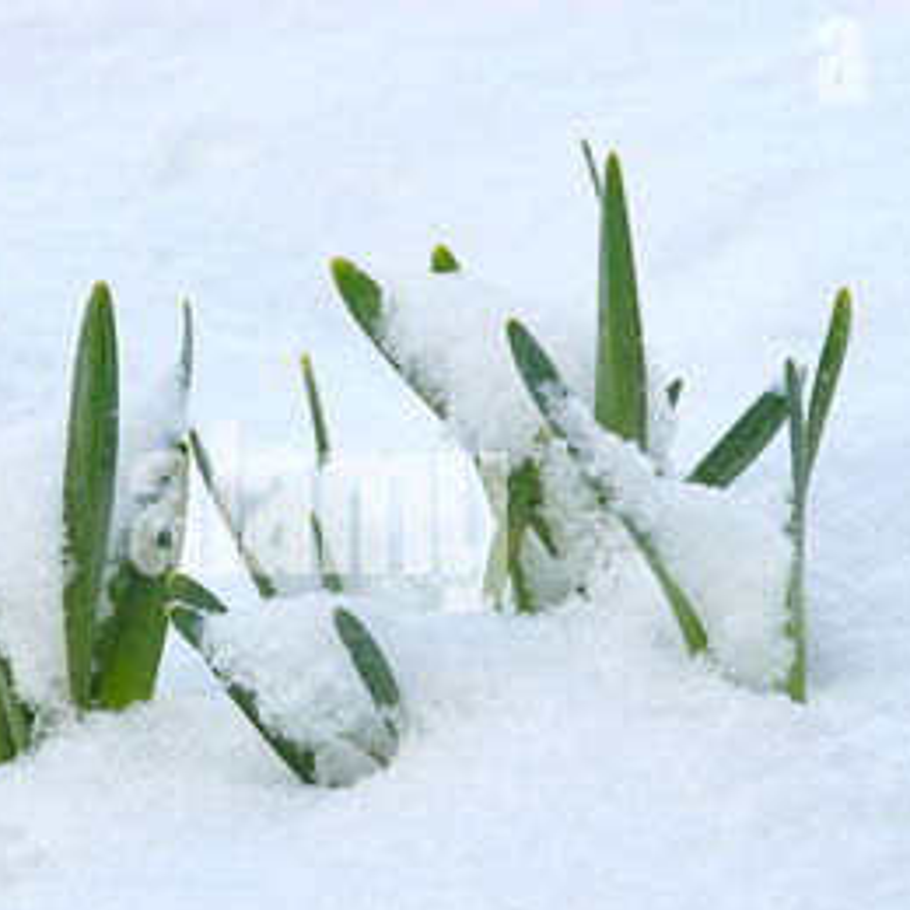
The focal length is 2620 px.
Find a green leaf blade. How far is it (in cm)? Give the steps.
Pixel: (89, 488)
Endpoints: (78, 708), (99, 285)
Apparent size = √((99 − 78)² + (708 − 285)²) = 424 px
Actual size ≈ 8.4 cm
Distance from the camera = focal length × actual size / apparent size = 2620 × 8.4 / 424 = 51.9 cm
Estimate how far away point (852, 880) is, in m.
0.478
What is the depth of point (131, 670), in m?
0.544
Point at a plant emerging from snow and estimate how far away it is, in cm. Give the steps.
Pixel: (600, 442)
Endpoints: (341, 260), (803, 603)
Apparent size = √((803 − 341)² + (603 − 260)²) = 575 px
Actual size ≈ 11.8 cm
Distance from the camera = focal length × actual size / apparent size = 2620 × 11.8 / 575 = 53.8 cm
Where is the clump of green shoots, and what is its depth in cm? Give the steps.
Pixel: (621, 418)
Endpoints: (334, 264), (803, 537)
Apparent size = √((803 − 334)² + (537 − 264)²) = 543 px
Actual size ≈ 10.9 cm
Distance from the camera = focal length × actual size / apparent size = 2620 × 10.9 / 543 = 52.6 cm
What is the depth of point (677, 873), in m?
0.480
